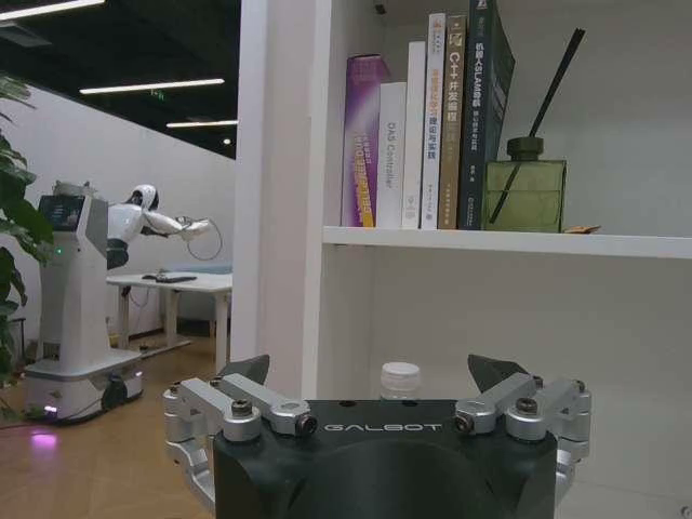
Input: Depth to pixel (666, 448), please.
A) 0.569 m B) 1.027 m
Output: A
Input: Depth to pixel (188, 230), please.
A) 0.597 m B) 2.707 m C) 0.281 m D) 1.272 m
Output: B
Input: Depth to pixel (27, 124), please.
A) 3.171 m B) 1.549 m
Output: A
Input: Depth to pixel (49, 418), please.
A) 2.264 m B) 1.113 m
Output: A
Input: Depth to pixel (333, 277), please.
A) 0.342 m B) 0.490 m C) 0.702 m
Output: B
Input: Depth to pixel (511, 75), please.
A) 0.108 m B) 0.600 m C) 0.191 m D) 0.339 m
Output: B
